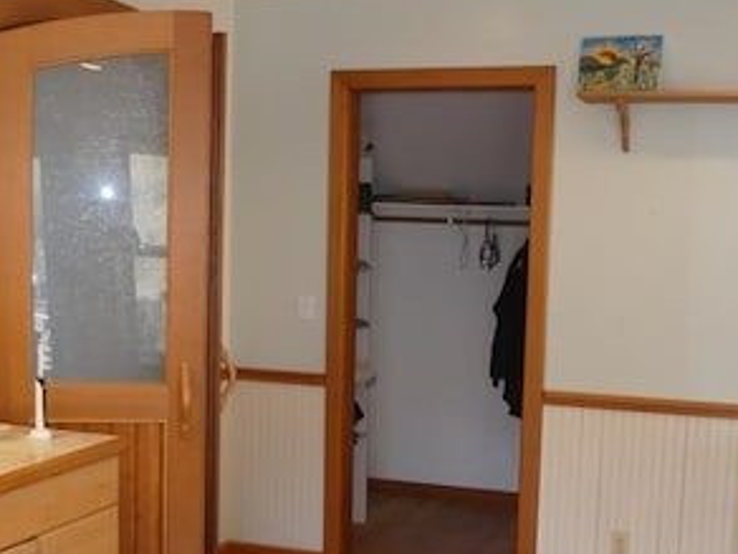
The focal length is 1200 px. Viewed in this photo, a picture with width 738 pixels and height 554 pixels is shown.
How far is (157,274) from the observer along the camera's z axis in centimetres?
370

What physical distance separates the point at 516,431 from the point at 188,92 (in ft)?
10.8

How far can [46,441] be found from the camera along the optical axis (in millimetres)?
3265

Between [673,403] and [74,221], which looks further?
[673,403]

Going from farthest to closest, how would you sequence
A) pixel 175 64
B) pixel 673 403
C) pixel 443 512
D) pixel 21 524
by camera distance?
1. pixel 443 512
2. pixel 673 403
3. pixel 175 64
4. pixel 21 524

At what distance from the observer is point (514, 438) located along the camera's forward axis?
247 inches

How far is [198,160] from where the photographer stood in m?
3.59

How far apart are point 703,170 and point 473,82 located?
0.94m

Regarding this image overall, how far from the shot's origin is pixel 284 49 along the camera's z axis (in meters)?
4.99

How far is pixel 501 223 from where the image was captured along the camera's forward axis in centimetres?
623

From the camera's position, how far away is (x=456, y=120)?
6.32m

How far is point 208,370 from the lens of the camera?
3856 millimetres

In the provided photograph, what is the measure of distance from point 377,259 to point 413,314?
36 centimetres

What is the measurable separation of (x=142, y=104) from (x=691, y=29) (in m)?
2.04

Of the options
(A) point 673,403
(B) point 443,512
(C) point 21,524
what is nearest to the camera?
(C) point 21,524

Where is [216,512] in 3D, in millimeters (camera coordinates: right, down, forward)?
(-567, 873, 4408)

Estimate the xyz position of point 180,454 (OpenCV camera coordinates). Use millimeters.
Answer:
(-575, 541, 3638)

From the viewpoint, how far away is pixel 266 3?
16.4 ft

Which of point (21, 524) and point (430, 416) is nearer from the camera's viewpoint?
point (21, 524)

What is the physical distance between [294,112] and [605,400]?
5.65 feet

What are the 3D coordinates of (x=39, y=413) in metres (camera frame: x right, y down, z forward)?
(-0.93, 0.39, 3.37)

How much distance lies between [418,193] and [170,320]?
9.70 feet

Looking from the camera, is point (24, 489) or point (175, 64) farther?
point (175, 64)
